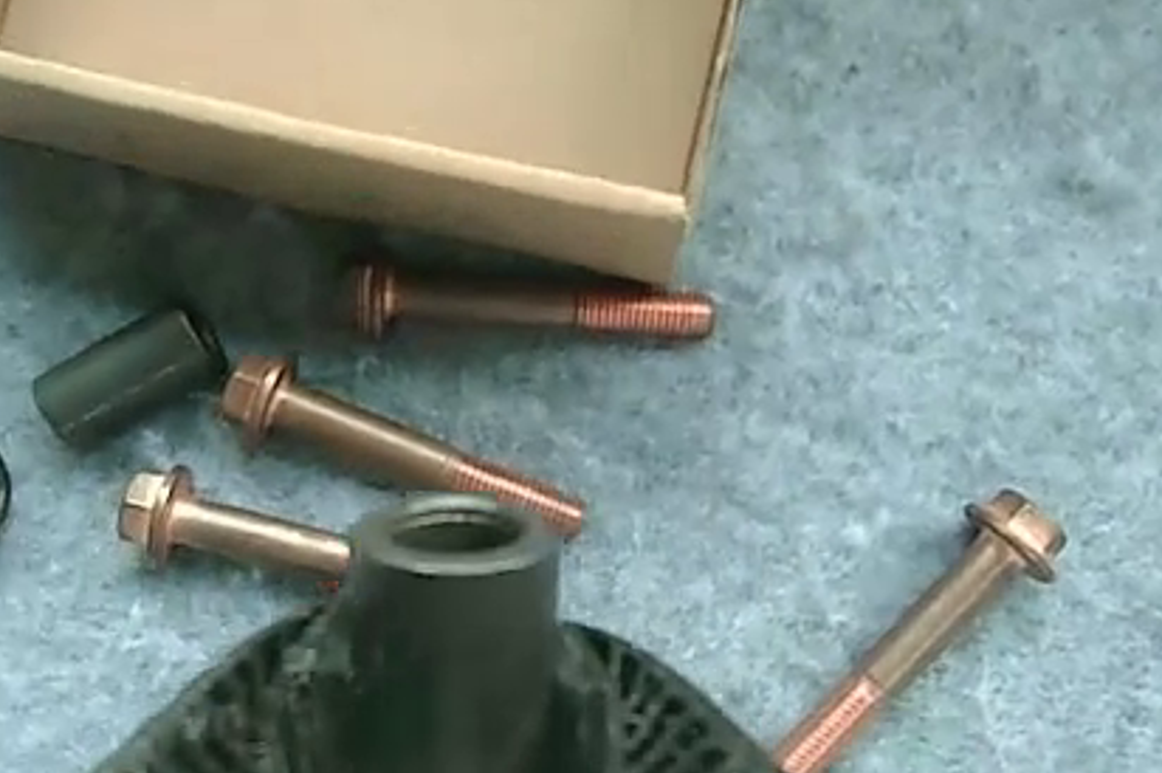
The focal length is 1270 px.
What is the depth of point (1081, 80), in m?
0.261
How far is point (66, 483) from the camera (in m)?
0.262
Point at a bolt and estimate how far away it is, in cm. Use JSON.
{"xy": [1013, 543], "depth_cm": 23.9}
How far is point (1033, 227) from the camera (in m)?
0.258
